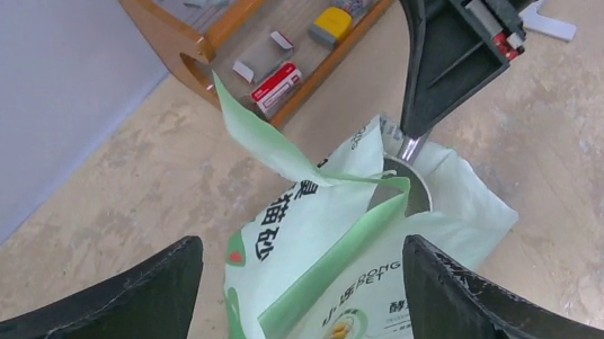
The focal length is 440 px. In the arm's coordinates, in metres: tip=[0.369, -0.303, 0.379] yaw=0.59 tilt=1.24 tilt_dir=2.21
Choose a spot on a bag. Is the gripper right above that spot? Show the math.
Bag: at (316, 292)
Spot straight below the gripper: (328, 281)
Offset right in the image ≈ -0.006 m
Offset up in the image ≈ -0.005 m
Image right, in the arm's axes = (cos(yaw), sin(yaw)) = (cos(0.59), sin(0.59)) = (0.831, 0.556)
Image up, in the arm's axes = (-sin(yaw), cos(yaw)) = (-0.556, 0.831)
Move = offset right × image right + offset up × image up = -0.006 × (0.831, 0.556) + (-0.005) × (-0.556, 0.831) = (-0.002, -0.007) m
Goal = tip + move = (0.369, -0.303) + (-0.002, -0.007) = (0.367, -0.310) m
Length of the move = √((-0.002)² + (-0.007)²) = 0.007 m
Lined up (within 0.02 m)? 0.007 < 0.02, so yes
